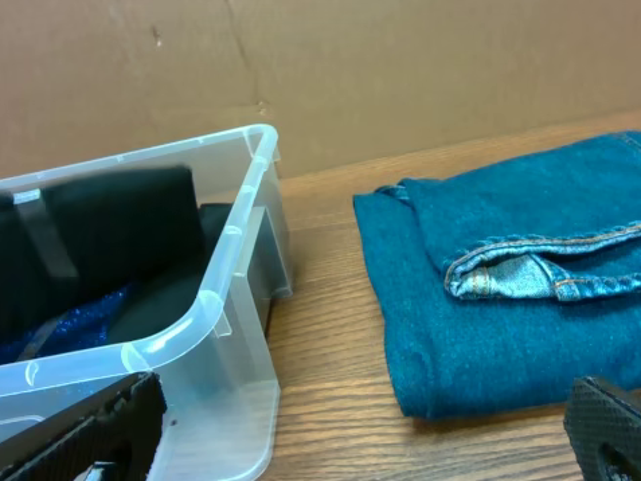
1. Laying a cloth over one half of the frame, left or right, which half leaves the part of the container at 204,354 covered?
left
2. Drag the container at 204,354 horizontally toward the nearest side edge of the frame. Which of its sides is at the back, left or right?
right
